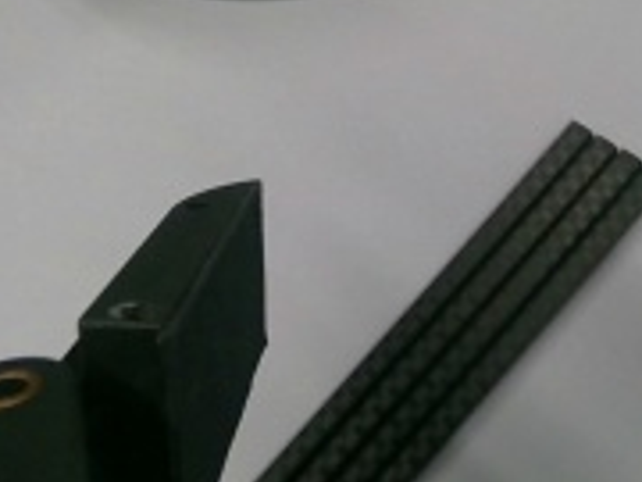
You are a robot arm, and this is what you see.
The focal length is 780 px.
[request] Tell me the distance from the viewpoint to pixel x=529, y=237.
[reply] approximately 16.4 centimeters
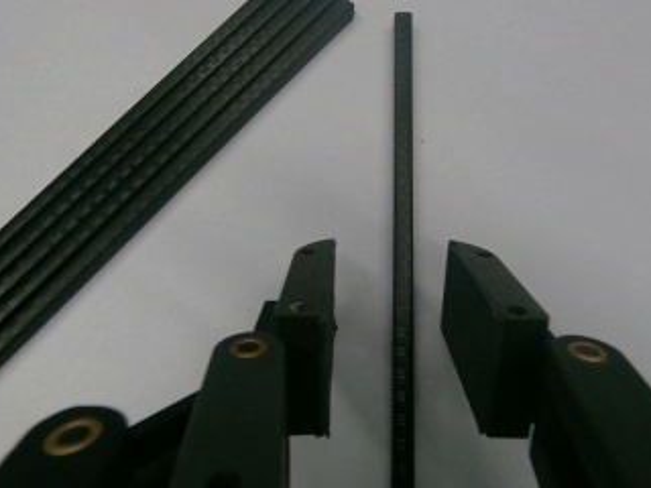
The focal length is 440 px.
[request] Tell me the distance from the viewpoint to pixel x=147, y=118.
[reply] approximately 13.5 centimeters
